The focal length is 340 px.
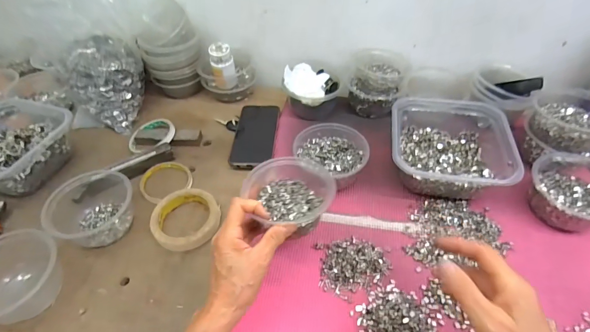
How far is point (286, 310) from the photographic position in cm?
41.3

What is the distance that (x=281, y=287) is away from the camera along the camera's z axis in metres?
0.431

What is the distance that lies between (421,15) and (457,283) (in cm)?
50.2

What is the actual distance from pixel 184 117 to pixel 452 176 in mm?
511

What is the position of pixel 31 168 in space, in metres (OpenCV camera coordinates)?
(-0.418, 0.004, 0.532)

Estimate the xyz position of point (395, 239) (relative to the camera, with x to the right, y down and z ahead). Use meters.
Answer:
(0.142, 0.104, 0.475)

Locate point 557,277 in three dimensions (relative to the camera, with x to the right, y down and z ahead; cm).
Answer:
(33.8, 14.4, 43.2)

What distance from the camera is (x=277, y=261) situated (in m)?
0.455

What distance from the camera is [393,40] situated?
25.30 inches

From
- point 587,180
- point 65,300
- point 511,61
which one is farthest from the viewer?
point 511,61

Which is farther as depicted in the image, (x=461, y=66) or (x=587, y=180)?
(x=461, y=66)

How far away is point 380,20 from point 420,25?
0.242ft

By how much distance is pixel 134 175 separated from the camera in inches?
22.33

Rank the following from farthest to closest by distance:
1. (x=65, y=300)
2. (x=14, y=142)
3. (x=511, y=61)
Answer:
(x=511, y=61), (x=14, y=142), (x=65, y=300)

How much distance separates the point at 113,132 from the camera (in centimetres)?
67.2

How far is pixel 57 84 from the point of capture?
781 millimetres

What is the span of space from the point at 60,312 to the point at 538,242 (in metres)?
0.640

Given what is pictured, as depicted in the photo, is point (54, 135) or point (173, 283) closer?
point (173, 283)

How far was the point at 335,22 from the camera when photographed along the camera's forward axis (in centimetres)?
64.5

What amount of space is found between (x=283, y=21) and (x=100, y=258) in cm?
52.5

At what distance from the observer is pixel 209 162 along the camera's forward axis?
601 millimetres

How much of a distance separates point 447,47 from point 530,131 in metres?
0.211
